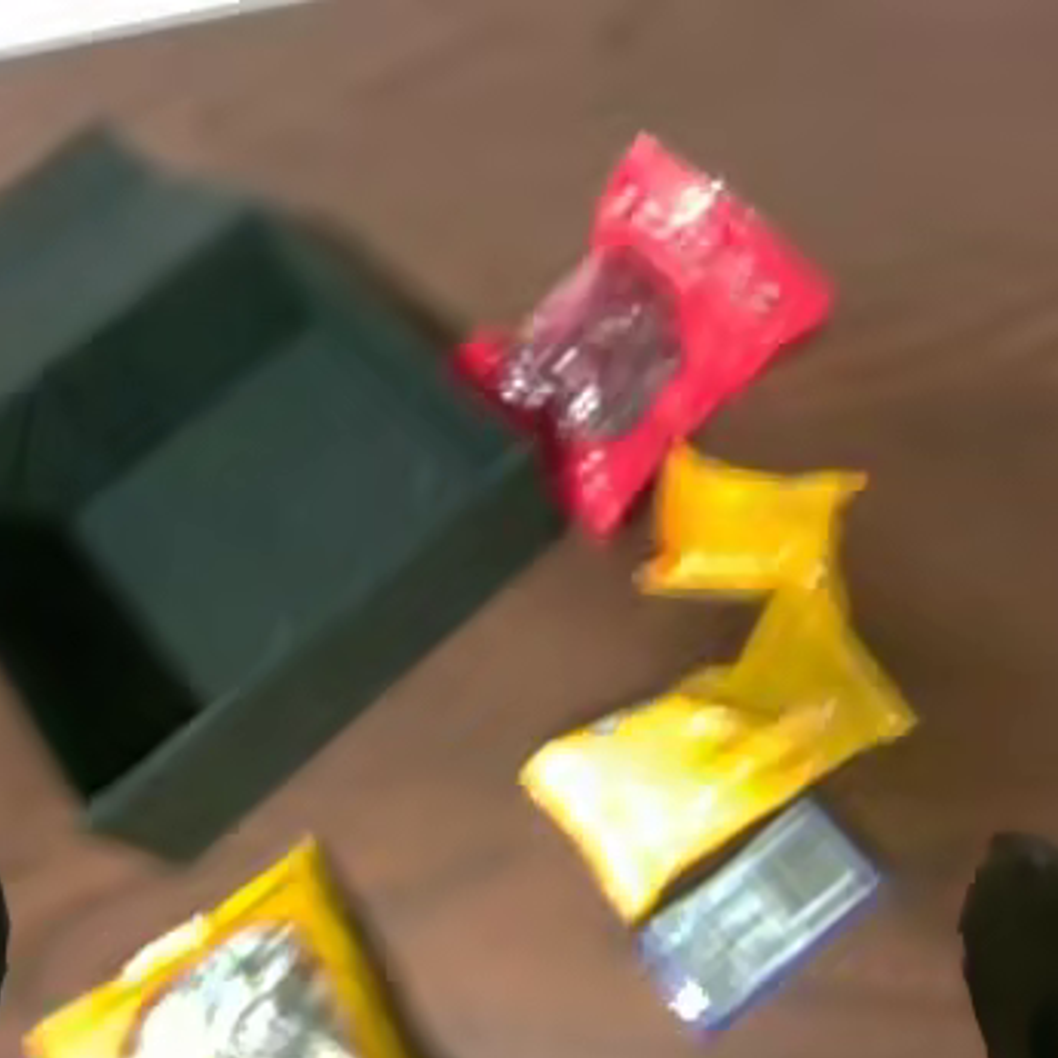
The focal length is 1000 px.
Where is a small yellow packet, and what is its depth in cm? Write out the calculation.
Pixel: (746, 522)
Edges: (657, 518), (833, 546)
Span in pixels = sqrt((833 - 657)^2 + (546 - 518)^2) = 178 px
Actual span: about 6.6 cm
Distance = focal length * actual span / span in pixels = 1000 * 6.6 / 178 = 37.1 cm
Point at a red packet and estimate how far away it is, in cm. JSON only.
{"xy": [691, 292], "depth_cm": 41.4}
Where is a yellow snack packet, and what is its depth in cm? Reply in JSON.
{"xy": [243, 1016], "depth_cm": 33.0}
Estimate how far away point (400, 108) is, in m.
0.554
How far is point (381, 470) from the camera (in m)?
0.449
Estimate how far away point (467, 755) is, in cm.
38.5
